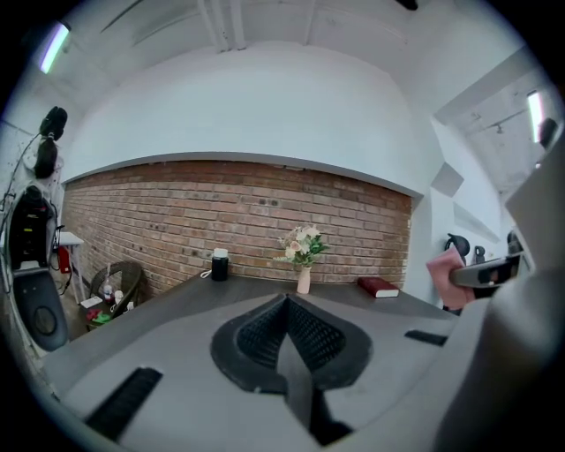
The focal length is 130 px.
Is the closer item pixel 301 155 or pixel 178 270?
pixel 301 155

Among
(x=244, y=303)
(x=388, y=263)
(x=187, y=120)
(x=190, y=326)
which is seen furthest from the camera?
(x=388, y=263)

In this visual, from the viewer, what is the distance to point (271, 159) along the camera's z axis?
67.4 centimetres

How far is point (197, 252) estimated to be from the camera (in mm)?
717

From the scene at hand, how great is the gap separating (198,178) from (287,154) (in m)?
0.581

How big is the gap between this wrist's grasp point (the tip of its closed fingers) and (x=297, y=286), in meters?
0.623

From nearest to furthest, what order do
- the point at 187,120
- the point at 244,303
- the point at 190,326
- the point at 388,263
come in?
the point at 190,326 → the point at 244,303 → the point at 187,120 → the point at 388,263

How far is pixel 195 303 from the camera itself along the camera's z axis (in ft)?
1.227

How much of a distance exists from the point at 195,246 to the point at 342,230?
2.971 ft

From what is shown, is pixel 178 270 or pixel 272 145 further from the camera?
pixel 178 270

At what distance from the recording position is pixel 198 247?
0.719 meters

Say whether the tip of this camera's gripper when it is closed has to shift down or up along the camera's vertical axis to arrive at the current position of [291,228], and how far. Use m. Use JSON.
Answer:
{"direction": "up", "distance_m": 0.047}

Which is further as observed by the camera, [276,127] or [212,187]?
[212,187]

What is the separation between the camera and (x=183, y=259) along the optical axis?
707 mm

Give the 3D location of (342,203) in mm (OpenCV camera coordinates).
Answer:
(361, -148, 788)

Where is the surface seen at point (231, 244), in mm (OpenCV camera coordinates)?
(-311, 104, 735)

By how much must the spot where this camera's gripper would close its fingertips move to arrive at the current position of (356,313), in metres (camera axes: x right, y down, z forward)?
(0.258, 0.273, 0.302)

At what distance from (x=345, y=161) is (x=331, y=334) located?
788 mm

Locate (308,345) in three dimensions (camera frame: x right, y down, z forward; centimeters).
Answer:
(1.6, 8.0, 7.1)

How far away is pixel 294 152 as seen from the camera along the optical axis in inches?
25.00

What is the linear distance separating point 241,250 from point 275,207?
316mm

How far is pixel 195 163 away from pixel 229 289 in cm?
80.7

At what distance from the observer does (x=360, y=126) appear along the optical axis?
670 millimetres

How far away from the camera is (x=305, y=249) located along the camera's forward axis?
1.756ft

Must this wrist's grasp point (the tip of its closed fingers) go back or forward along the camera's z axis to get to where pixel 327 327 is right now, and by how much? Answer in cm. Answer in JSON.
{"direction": "back", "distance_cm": 4.7}

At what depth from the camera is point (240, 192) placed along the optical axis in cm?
75.0

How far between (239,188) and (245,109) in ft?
1.610
